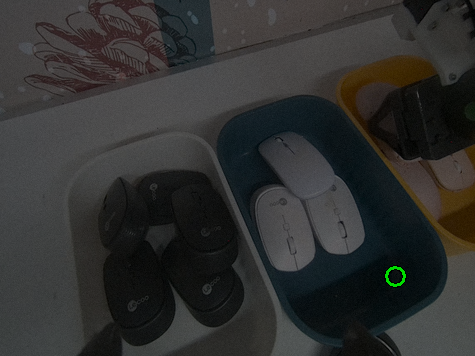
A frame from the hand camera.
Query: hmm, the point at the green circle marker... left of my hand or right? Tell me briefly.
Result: Right, no doubt.
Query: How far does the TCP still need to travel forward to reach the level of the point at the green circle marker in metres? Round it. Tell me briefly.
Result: The point at the green circle marker is 0.16 m ahead.
